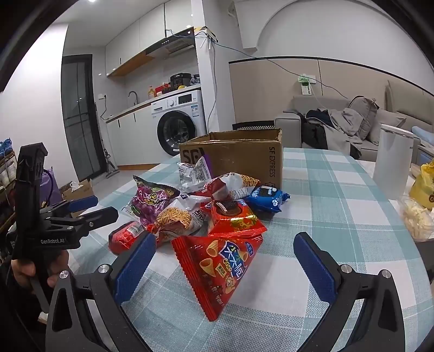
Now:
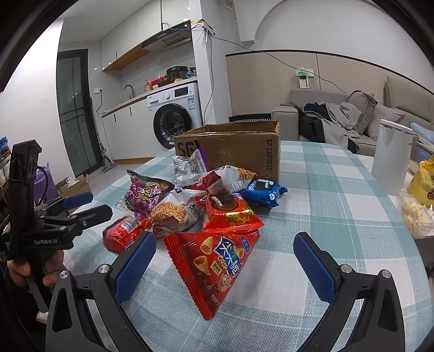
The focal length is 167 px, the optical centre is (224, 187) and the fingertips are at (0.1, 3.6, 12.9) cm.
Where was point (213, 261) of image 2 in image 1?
[218, 264]
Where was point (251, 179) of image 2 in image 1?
[254, 186]
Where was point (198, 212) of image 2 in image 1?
[203, 218]
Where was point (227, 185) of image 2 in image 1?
[231, 191]
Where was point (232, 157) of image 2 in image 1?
[236, 164]
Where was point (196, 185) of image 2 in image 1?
[201, 191]
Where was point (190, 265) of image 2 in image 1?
[196, 268]
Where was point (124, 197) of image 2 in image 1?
[130, 202]
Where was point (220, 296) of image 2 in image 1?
[224, 298]
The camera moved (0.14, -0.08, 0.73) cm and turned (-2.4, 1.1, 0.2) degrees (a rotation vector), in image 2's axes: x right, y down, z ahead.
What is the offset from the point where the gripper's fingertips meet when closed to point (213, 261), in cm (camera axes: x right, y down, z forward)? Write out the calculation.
In image 1: (218, 264)
Lens distortion: small
Without the rotation = (218, 264) rotated by (2.4, -1.1, -0.2) degrees = (215, 256)
Disparity in y = 256 - 261 = -5 px, too small to triangulate
Depth by eye ≈ 11.8 cm
Right of the camera ≈ -0.9 cm
Down from the camera ≈ 5.7 cm
From the fingertips = (right, down, depth) - fingertips = (-0.9, 5.7, 11.8) - (0.1, 3.6, 12.9) = (-1.0, 2.1, -1.1) cm
Would the fingertips close on that exact spot? maybe
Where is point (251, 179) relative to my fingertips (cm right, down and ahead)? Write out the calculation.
In image 1: (254, 186)
Lens distortion: small
Without the rotation = (254, 186) rotated by (2.4, -1.1, -0.2) degrees = (251, 179)
Disparity in x = 251 - 251 = 0 px, too small to triangulate
Depth by eye ≈ 25.9 cm
Right of the camera = (x - centre x) × depth / focal length = (251 - 224) × 25.9 / 167 = 4.2 cm
Down from the camera = (y - centre y) × depth / focal length = (179 - 187) × 25.9 / 167 = -1.2 cm
From the fingertips = (right, down, depth) - fingertips = (4.2, -1.2, 25.9) - (0.1, 3.6, 12.9) = (4.1, -4.8, 13.0) cm
Would the fingertips close on that exact spot? no
